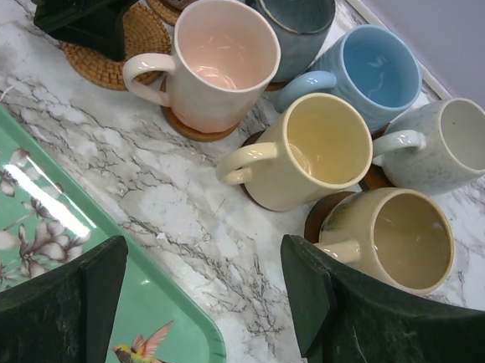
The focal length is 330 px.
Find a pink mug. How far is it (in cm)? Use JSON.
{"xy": [223, 61], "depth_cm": 31.8}
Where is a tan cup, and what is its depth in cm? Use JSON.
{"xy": [389, 232], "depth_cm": 32.7}
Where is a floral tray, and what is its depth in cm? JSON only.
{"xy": [22, 219], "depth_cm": 27.6}
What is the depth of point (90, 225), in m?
0.290
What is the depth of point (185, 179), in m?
0.327
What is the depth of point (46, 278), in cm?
9.5
